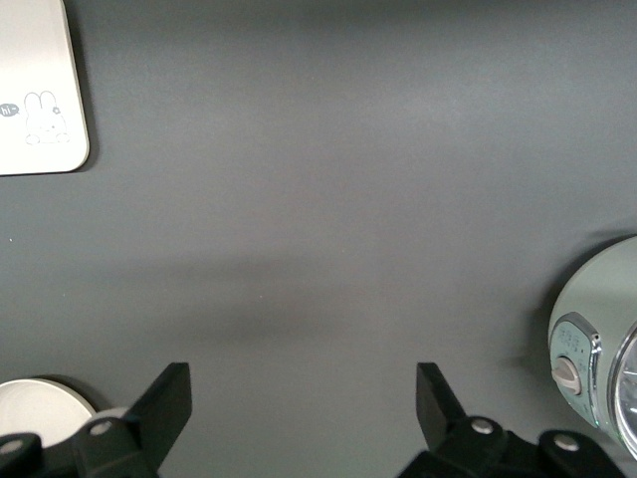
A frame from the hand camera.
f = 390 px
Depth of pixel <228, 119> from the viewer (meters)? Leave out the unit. 0.461
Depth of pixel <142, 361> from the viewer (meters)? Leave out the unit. 0.544
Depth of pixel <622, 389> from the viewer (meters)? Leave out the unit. 0.353
